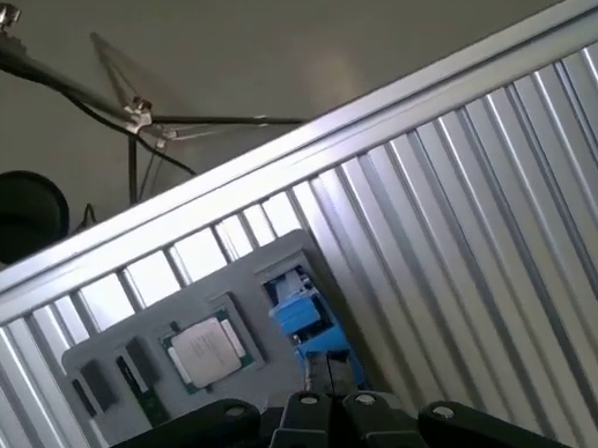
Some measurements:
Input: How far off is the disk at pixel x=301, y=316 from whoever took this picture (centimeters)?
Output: 20.3 cm
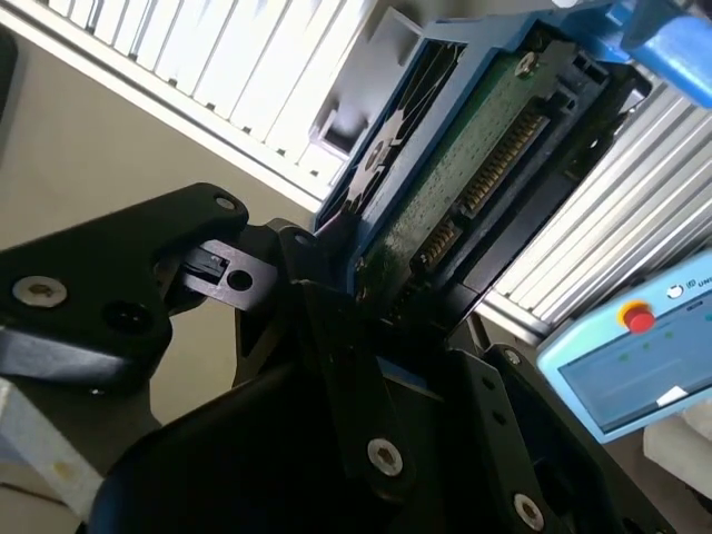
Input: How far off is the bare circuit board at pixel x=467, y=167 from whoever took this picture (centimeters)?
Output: 10.4 cm
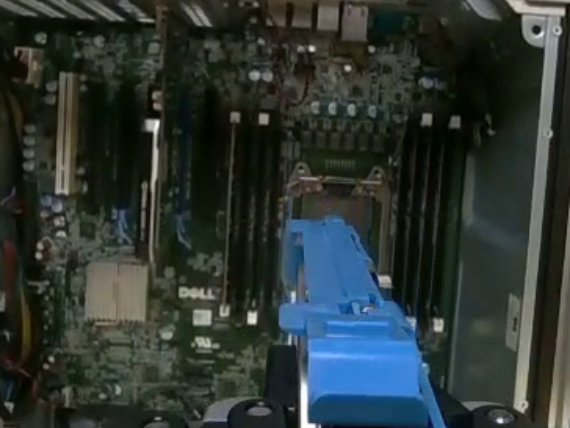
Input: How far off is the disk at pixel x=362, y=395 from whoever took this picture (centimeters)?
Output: 11.1 cm
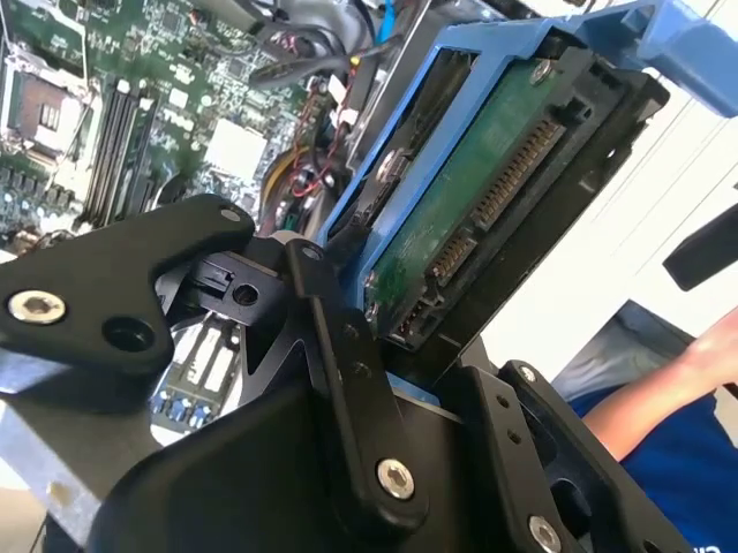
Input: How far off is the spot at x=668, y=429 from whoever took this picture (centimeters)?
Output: 81.1 cm
